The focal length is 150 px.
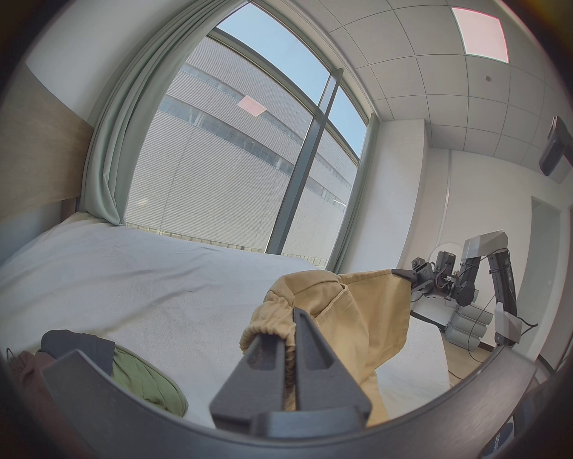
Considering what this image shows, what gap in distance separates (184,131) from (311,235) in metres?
1.623

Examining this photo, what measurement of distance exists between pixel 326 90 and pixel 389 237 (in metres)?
2.047

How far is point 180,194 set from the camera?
94.8 centimetres

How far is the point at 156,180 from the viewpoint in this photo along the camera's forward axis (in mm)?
813

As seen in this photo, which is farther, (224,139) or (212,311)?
(224,139)

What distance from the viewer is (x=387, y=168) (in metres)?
1.922

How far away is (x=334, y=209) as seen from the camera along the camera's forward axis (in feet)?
6.714

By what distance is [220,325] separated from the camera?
0.368 metres

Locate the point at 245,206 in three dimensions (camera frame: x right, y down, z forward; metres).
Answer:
(-0.355, -0.209, 1.321)

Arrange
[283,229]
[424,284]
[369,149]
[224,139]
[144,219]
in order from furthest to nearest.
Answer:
[369,149]
[283,229]
[224,139]
[144,219]
[424,284]

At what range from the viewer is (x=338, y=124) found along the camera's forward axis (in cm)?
179.3

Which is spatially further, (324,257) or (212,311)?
(324,257)

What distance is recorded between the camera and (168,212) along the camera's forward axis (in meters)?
0.920

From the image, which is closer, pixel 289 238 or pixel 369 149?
pixel 289 238

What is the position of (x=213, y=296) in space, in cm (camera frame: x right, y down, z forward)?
(-25.5, 23.3, 48.5)

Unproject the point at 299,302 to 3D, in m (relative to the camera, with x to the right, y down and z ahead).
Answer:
(0.009, 0.052, 0.105)

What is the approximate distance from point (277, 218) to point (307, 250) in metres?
0.580

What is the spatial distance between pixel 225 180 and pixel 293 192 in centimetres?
66.5

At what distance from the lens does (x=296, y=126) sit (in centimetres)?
144.4

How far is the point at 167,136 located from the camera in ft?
2.545

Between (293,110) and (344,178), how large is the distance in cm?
115.7

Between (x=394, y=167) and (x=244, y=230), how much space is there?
2193 mm

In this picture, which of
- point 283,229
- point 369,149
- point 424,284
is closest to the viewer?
point 424,284
